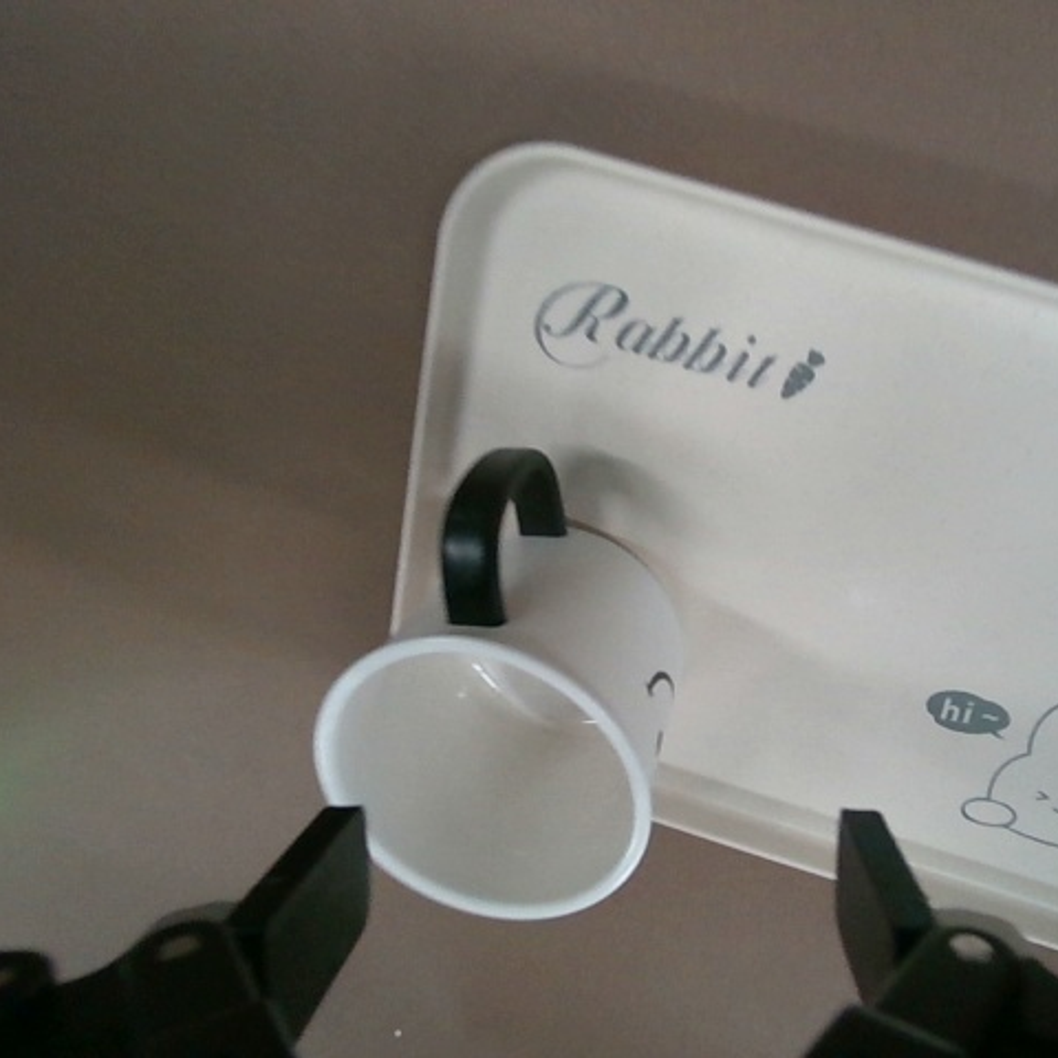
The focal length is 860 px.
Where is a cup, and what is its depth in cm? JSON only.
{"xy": [494, 739], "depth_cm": 30.0}
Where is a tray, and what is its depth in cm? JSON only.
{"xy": [992, 534], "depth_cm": 26.4}
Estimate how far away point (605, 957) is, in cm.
37.7
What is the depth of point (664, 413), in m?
0.268
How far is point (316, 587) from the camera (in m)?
0.322
